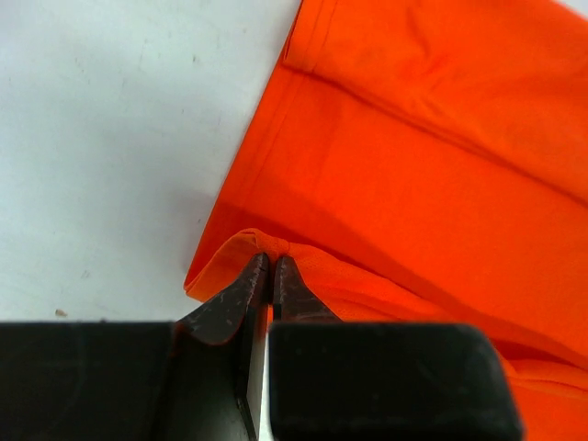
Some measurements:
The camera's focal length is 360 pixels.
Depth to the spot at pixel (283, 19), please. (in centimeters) Roughly 19.5 cm.
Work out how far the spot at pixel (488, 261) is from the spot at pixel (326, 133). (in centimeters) It's about 13.3 cm.
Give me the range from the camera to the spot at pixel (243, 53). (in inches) Around 7.7 in.
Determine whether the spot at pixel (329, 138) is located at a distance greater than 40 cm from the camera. no
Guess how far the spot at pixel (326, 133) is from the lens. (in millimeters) 208 mm.
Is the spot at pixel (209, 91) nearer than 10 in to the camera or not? yes
